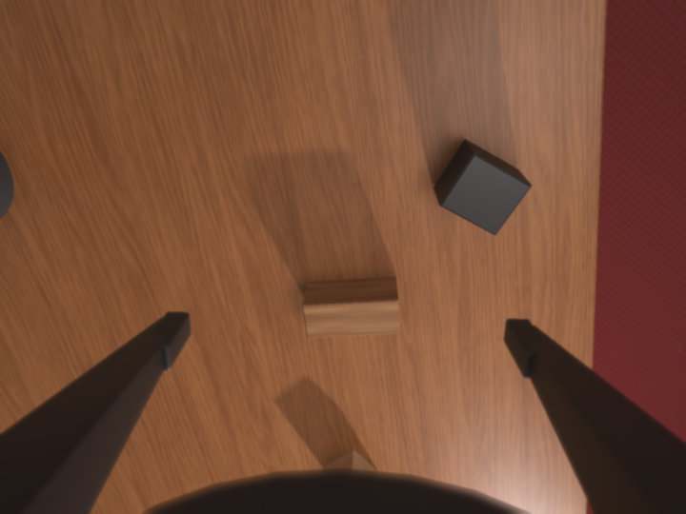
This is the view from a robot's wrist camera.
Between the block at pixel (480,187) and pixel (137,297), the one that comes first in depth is the block at pixel (480,187).
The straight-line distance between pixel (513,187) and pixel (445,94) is 8.1cm.
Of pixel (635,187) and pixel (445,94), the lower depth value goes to pixel (445,94).
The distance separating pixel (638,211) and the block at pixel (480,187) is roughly 120.7cm.
